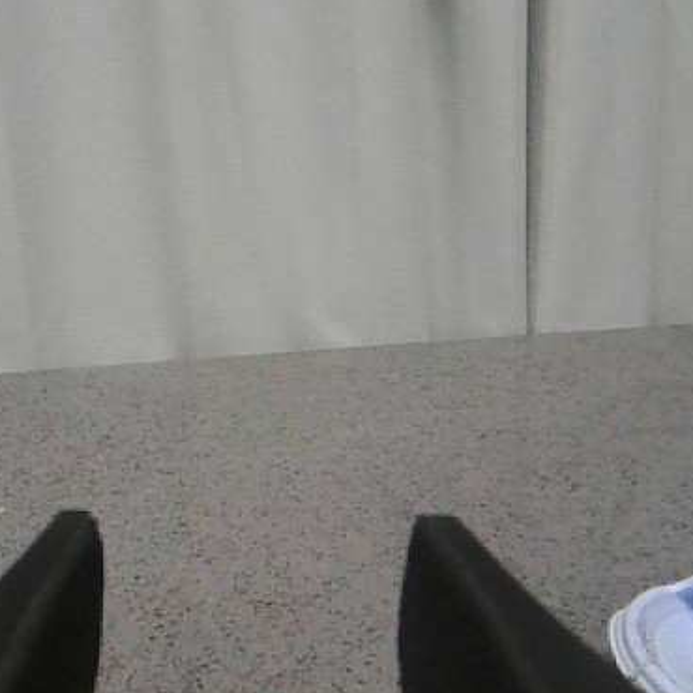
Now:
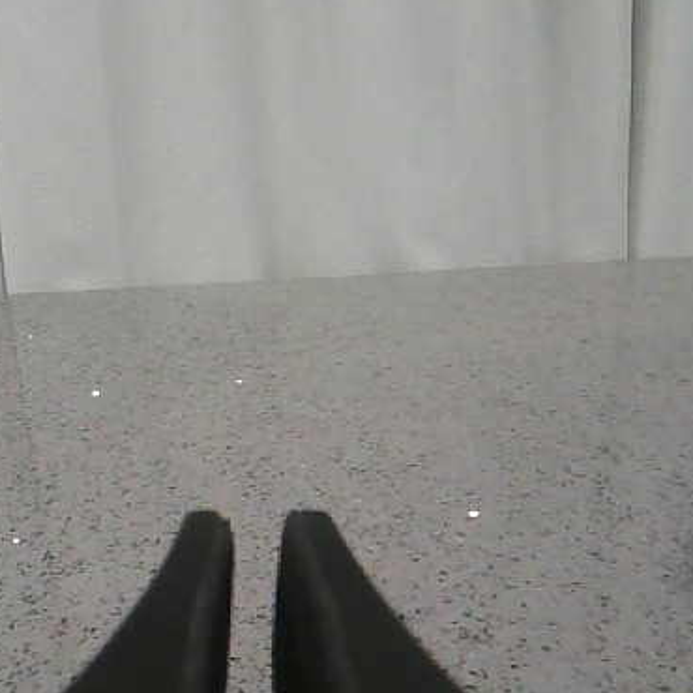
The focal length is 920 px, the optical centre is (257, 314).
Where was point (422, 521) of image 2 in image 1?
[324, 667]
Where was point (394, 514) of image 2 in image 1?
[297, 658]
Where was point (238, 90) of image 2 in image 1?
[148, 176]
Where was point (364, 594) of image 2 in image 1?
on the gripper
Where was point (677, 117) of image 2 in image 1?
[570, 201]
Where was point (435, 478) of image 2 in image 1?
[338, 612]
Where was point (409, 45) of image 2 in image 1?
[315, 135]
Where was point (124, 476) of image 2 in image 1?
hidden
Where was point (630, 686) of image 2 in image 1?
out of view
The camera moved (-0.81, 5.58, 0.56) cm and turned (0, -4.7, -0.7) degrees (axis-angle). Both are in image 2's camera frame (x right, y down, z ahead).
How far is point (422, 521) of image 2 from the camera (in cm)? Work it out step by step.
In image 1: (324, 667)
Lens distortion: small
Corrected for the turn = (324, 667) rotated by (0, 4.7, 0.7) degrees = (396, 672)
Parallax in y = 672 − 521 = 151 px
Pixels from centre = 672 − 314 = 358 px
Depth = (focal length × move down − pixels from centre × move ahead) ÷ parallax = (920 × 5.58 − 358 × 0.56) ÷ 151 = (5133.6 − 200.48) ÷ 151 = 4933.12 ÷ 151 = 32.7 cm
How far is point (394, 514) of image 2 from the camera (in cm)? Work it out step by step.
In image 1: (297, 658)
Lens distortion: small
Corrected for the turn = (297, 658) rotated by (0, 4.7, 0.7) degrees = (369, 661)
Parallax in y = 661 − 514 = 147 px
Pixels from centre = 661 − 314 = 347 px
Depth = (focal length × move down − pixels from centre × move ahead) ÷ parallax = (920 × 5.58 − 347 × 0.56) ÷ 147 = (5133.6 − 194.32) ÷ 147 = 4939.28 ÷ 147 = 33.6 cm
